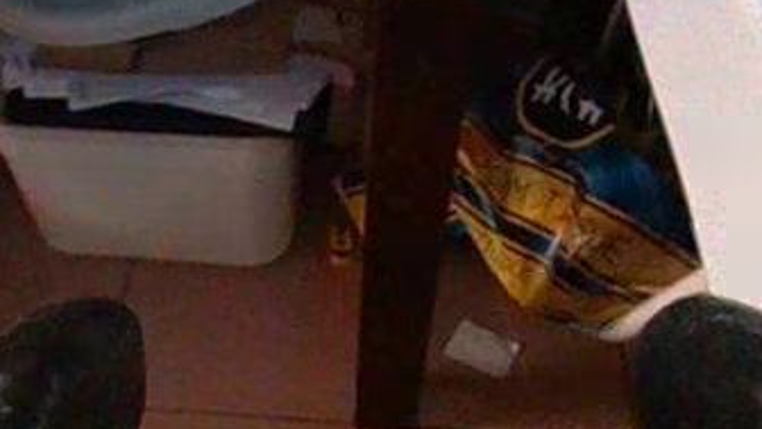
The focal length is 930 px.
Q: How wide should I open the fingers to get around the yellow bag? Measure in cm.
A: 16.6 centimetres
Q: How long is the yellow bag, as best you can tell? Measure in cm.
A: 24.1 centimetres
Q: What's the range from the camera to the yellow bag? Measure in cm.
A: 83.0 centimetres
